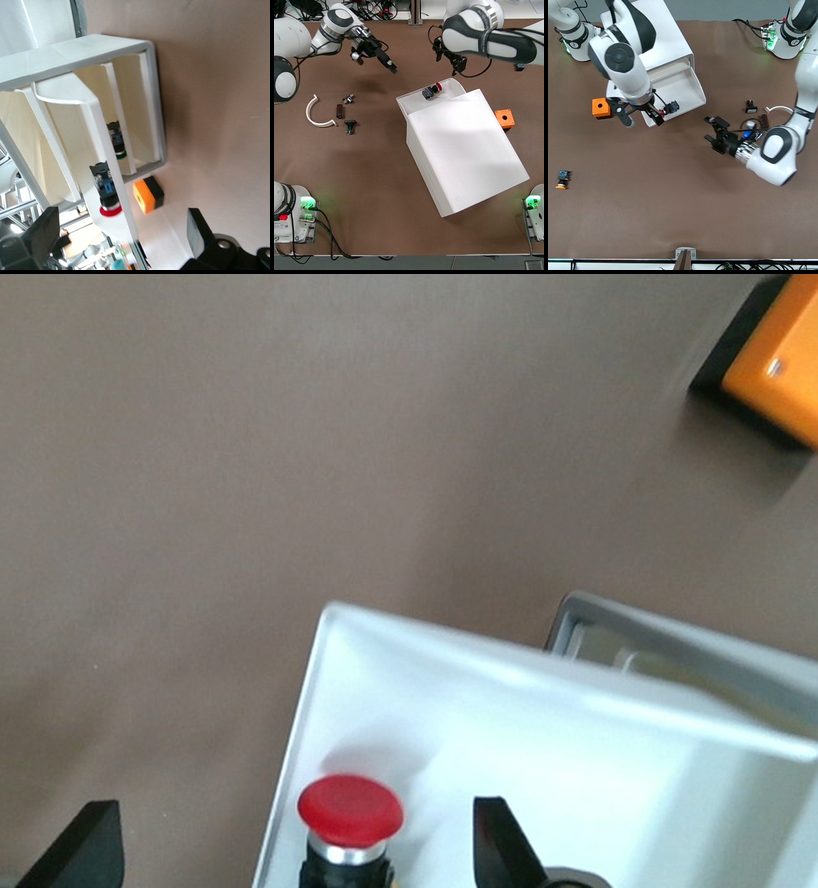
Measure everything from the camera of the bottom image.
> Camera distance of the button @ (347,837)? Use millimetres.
I'd estimate 211 mm.
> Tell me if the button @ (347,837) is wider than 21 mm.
yes
